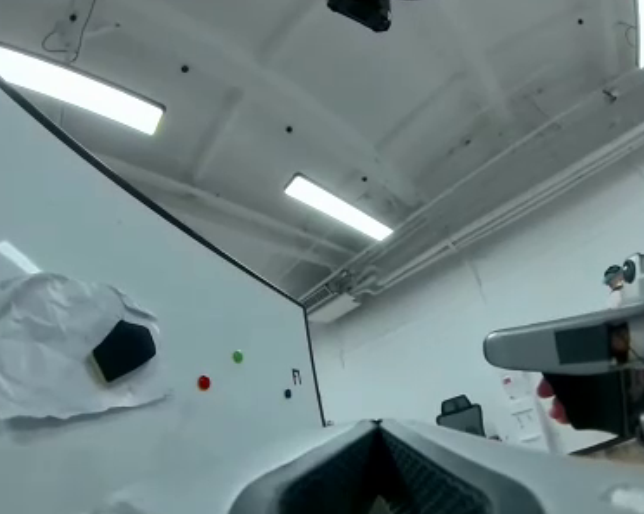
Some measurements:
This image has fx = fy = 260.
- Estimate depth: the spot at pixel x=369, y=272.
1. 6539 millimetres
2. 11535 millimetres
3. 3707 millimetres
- 3
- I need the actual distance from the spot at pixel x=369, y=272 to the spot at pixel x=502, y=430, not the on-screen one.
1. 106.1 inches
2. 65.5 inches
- 1
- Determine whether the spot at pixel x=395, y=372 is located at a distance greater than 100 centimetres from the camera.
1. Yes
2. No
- 1
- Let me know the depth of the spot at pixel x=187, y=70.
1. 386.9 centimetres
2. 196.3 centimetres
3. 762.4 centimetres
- 2
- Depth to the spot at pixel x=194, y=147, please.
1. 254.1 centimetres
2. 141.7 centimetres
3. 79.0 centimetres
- 1
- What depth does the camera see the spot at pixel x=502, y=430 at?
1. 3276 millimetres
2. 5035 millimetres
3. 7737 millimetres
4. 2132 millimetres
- 4
